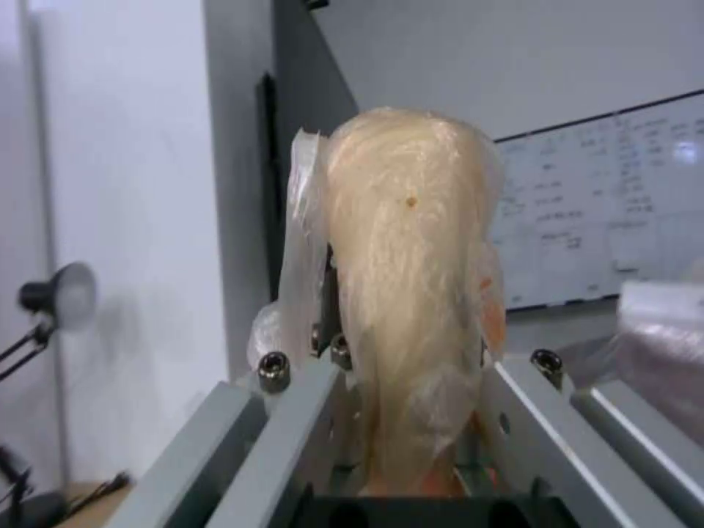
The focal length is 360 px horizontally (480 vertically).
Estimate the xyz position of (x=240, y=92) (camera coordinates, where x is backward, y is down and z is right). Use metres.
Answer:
(-1.064, -0.388, -0.343)

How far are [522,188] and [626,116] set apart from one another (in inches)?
30.69

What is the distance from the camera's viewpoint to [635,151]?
97.68 inches

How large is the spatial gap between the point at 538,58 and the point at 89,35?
2822mm

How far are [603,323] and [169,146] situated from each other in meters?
2.93

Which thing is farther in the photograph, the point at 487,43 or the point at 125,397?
the point at 487,43

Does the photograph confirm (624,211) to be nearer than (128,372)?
No

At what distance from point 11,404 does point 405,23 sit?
3051 millimetres

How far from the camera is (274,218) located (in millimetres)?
982

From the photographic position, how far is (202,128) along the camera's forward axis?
3.083 ft

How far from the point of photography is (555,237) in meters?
2.58

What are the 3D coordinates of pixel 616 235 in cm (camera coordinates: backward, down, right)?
(-249.8, -15.2, 185.1)

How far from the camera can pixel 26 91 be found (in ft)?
3.34

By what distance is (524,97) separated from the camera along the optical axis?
270.3 centimetres

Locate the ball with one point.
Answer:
(406, 294)

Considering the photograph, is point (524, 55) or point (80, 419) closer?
point (80, 419)

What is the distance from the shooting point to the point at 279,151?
939 mm

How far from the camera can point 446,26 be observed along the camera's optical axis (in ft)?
9.52
